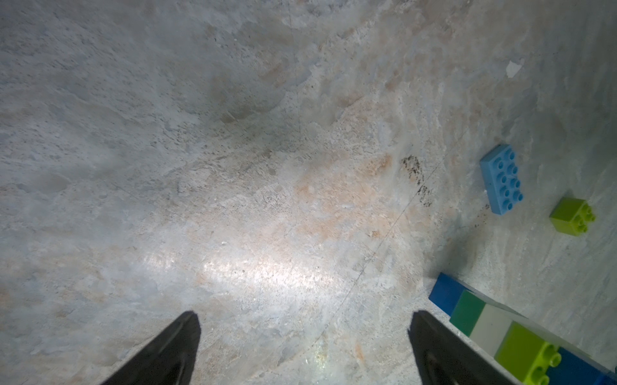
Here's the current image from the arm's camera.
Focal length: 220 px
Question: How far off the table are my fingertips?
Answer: About 88 mm

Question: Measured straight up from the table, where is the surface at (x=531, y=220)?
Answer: About 0 mm

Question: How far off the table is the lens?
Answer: About 167 mm

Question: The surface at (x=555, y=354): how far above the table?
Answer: About 99 mm

